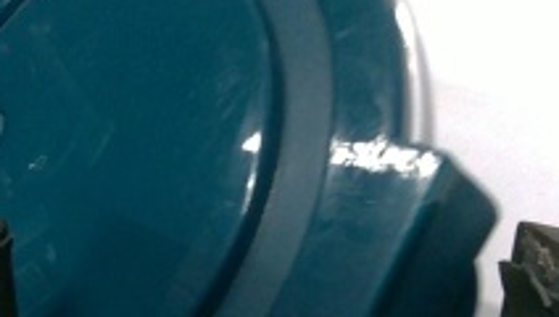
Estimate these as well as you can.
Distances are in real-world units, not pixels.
As the crow flies, the spot at pixel (315, 40) to the spot at pixel (264, 239) is 3 centimetres.
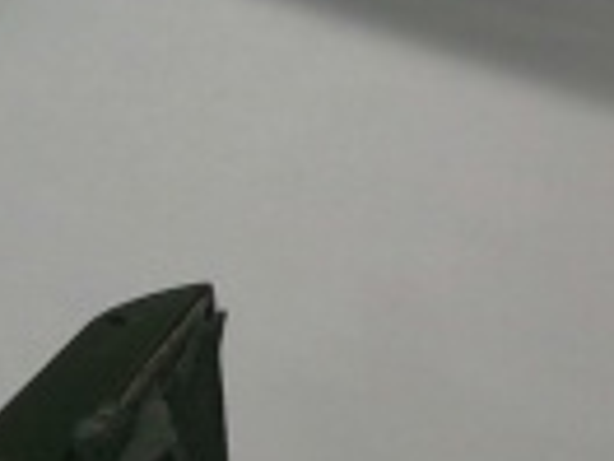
As the crow flies, the spot at pixel (462, 137) to the spot at pixel (179, 25) is 9 centimetres.
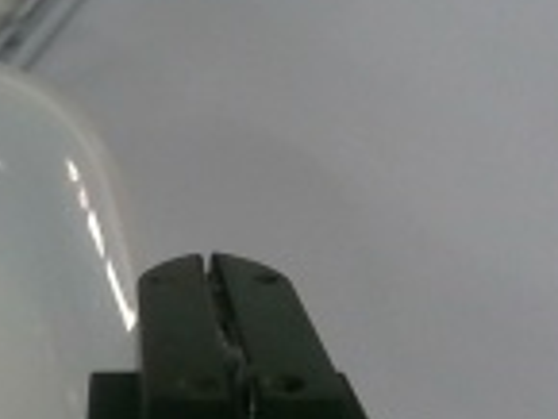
As the crow flies, the spot at pixel (502, 344) to the spot at pixel (425, 74) is 6 centimetres.
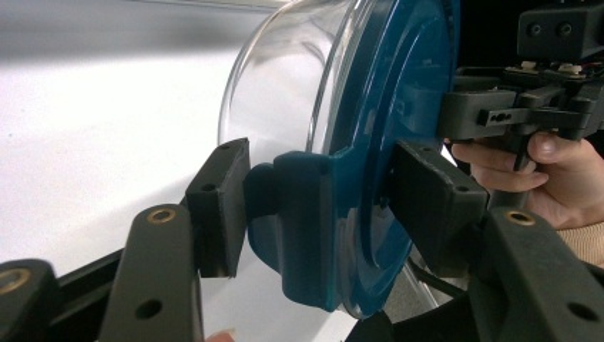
As the crow flies, the spot at pixel (22, 104) to the spot at pixel (378, 154) is 18 centimetres.
